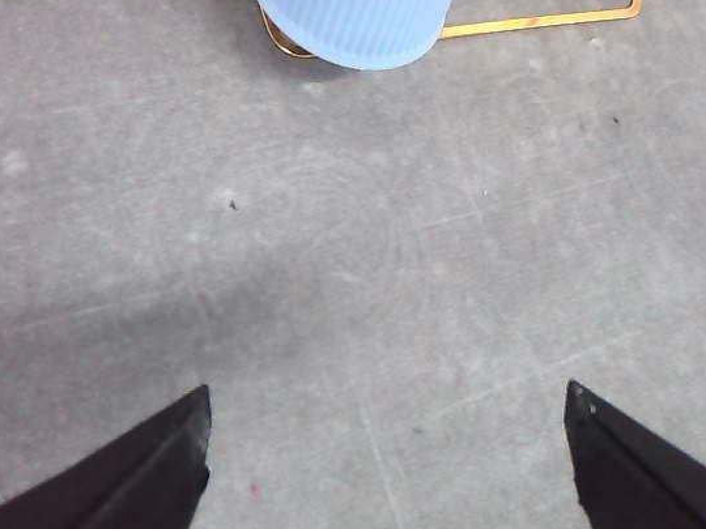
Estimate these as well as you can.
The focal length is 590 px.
Query: From this vantage point, how far off is the spot at pixel <638, 302>? (in inches) Just the number.
Result: 11.8
Query: In this image, is the spot at pixel <345, 103> over 7.7 in away from the camera? Reply YES or NO.
Result: YES
Query: If I drew a straight line from the spot at pixel <345, 103> to the spot at pixel <638, 302>, how long would it be? (in inches) Just the number.
Result: 7.1
